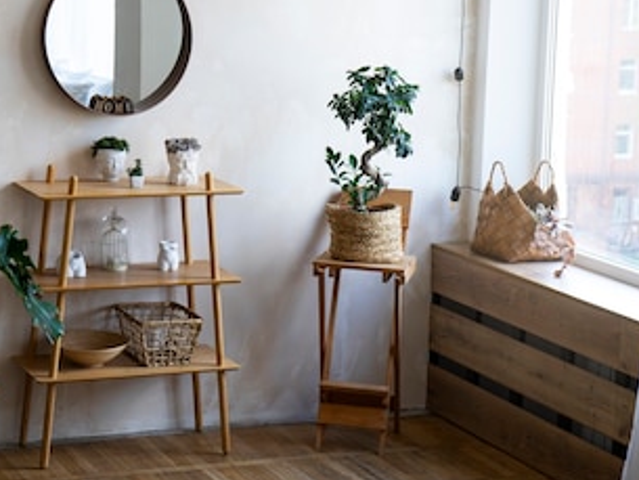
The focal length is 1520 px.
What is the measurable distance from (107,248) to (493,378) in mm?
1393

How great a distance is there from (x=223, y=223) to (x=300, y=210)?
29 centimetres

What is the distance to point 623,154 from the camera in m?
5.18

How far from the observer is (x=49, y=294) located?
4944 mm

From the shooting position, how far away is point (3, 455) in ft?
16.3

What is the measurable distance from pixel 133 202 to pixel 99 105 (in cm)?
37

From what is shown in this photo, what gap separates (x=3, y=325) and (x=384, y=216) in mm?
1311

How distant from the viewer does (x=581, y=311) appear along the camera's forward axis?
15.7 ft

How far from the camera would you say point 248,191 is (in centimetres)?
527

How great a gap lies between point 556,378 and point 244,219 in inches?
46.7

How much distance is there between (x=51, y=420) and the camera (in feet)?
15.8

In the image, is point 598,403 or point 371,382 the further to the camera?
point 371,382

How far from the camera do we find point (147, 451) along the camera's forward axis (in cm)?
508

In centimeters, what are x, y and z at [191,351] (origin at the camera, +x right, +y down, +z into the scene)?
(-42, 37, 503)

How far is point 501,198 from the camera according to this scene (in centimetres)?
532

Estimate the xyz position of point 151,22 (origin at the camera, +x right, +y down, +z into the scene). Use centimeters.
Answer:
(-55, -72, 500)

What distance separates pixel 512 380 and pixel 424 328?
23.0 inches

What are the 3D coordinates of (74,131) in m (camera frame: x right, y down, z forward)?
(-0.81, -0.36, 4.96)

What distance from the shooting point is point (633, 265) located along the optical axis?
510cm
